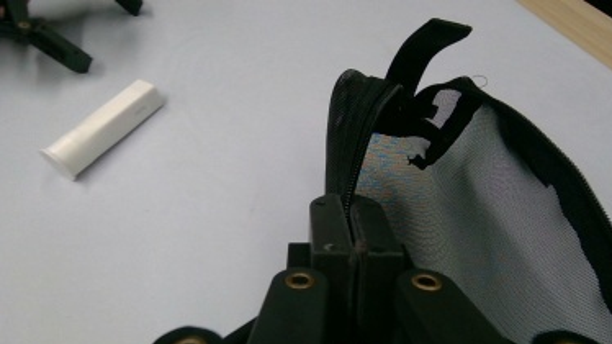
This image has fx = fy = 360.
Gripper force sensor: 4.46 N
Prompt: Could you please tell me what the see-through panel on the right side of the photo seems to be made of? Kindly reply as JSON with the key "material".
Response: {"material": "mesh fabric"}

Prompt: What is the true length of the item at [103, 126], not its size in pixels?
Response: 8.8 cm

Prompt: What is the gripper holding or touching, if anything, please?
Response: A black-edged mesh pouch

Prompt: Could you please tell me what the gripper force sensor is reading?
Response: The gripper force sensor is reading 4.46 N.

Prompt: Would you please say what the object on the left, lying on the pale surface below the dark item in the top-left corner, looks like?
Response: A small white stick-shaped object

